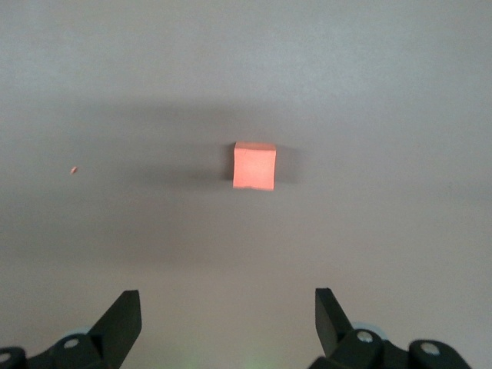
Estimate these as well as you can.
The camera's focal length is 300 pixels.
Query: Would moving the gripper 20 in in its pointing direction leave it still before the orange block?
Result: No.
Query: Is the orange block positioned to the left or right of the gripper in this frame? Tell me briefly.
Result: Right.
Query: in gripper frame, up/down to the orange block? Tell me briefly.
Result: Jog 2.2 in up.
